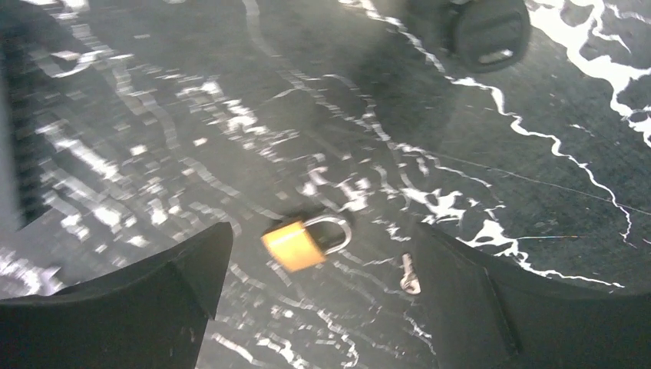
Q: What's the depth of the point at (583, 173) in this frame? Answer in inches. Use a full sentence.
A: From the viewpoint of this photo, the point at (583, 173) is 6.6 in away.
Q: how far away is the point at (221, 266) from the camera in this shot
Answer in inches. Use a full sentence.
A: Looking through the camera, the point at (221, 266) is about 5.4 in away.
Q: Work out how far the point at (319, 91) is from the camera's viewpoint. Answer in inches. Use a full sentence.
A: The estimated depth of the point at (319, 91) from the camera is 6.8 in.
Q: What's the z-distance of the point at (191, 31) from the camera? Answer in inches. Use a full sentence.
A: The image puts the point at (191, 31) at a depth of 6.7 in.
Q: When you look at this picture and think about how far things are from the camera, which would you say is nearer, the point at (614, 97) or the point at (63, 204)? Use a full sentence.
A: Checking the point at (614, 97) against the point at (63, 204), the one with less depth is the point at (614, 97).
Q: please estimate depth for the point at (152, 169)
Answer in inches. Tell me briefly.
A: The depth of the point at (152, 169) is 8.9 in.
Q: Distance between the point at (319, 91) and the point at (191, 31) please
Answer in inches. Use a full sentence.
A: The 3D distance between the point at (319, 91) and the point at (191, 31) comes to 2.9 in.
